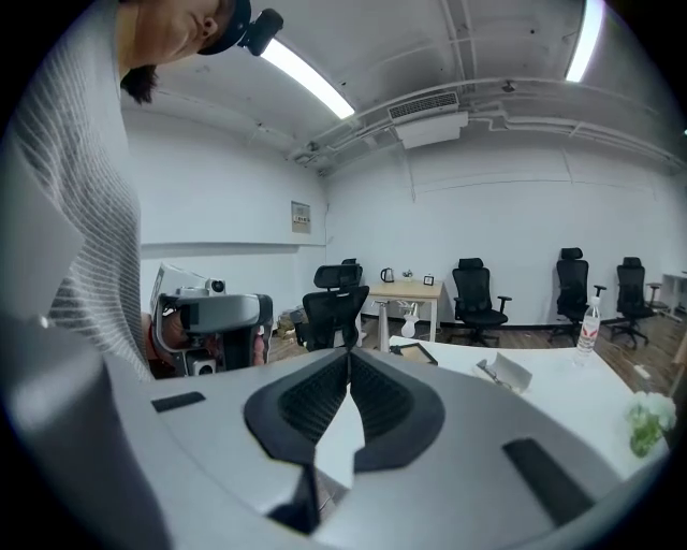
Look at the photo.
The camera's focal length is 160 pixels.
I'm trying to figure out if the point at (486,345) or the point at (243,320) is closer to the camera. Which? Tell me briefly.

Closer: the point at (243,320)

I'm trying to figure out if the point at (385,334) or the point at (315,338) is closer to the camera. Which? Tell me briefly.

Closer: the point at (385,334)

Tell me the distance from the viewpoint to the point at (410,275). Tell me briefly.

Somewhere near 2.37 metres.

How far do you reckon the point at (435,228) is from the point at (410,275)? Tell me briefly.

0.82 metres or so.

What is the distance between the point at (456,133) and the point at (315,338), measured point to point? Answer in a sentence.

My estimate is 3.15 metres.

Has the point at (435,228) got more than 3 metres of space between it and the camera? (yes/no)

No.

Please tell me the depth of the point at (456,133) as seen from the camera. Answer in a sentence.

It's 1.65 metres away.

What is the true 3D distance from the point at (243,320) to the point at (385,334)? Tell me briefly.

0.44 metres

